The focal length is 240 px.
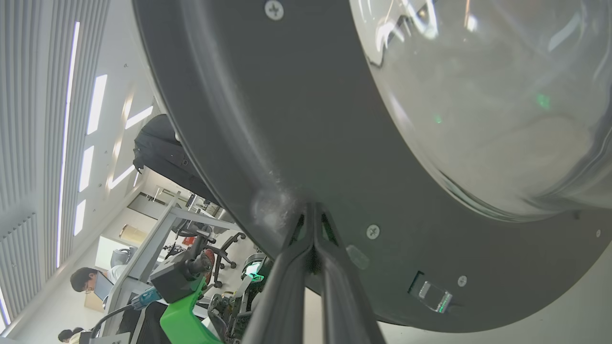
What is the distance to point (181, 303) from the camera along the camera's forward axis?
0.43 metres

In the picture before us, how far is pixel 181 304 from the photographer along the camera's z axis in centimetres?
43.1

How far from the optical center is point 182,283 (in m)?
0.45
